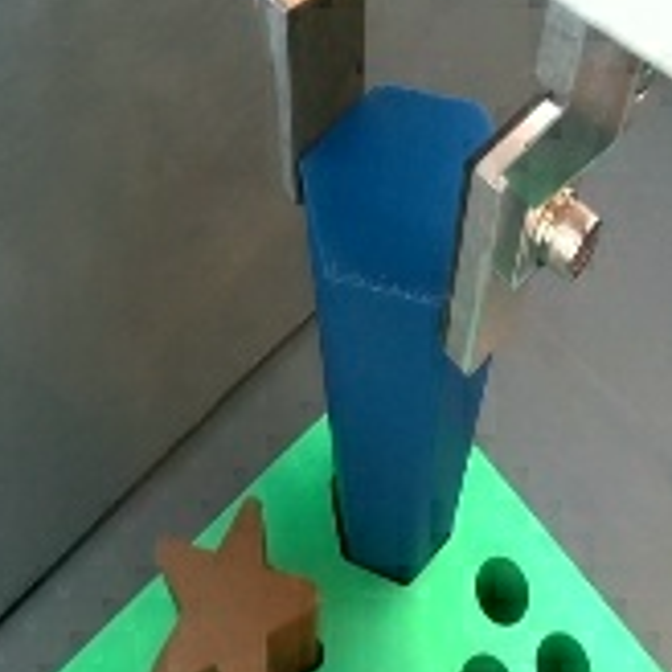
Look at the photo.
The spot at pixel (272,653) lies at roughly 21 cm from the camera.
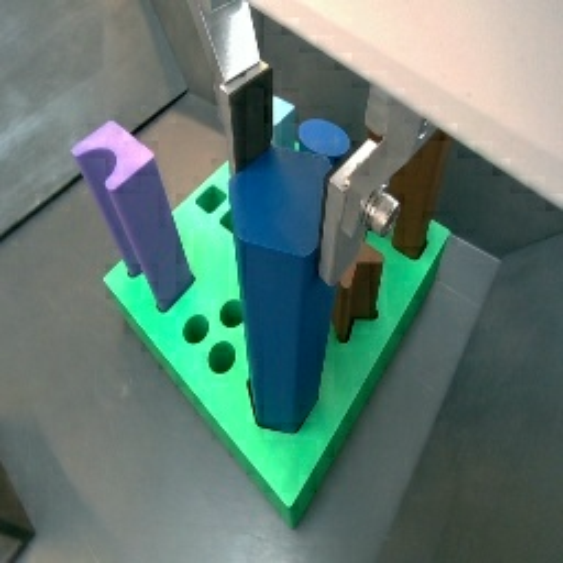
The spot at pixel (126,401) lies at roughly 31 cm from the camera.
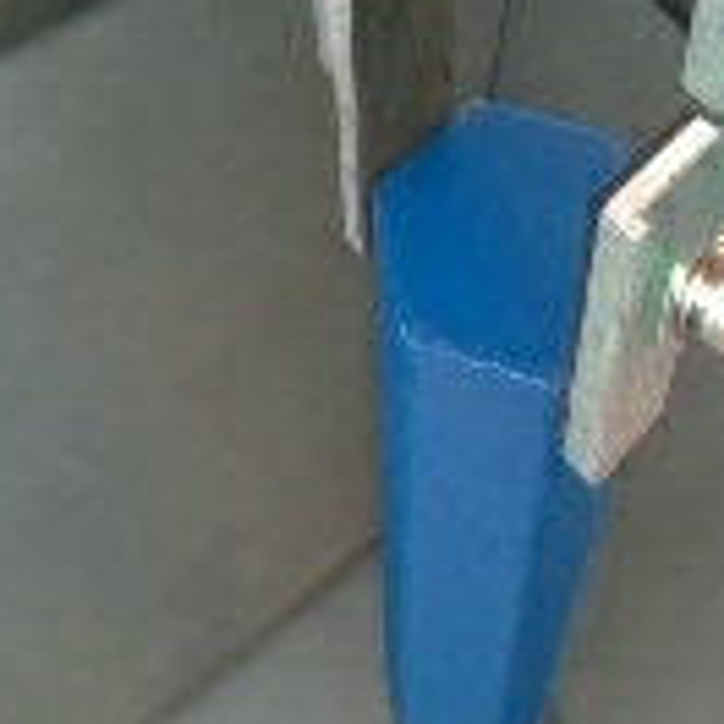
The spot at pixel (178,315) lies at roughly 37 cm from the camera.
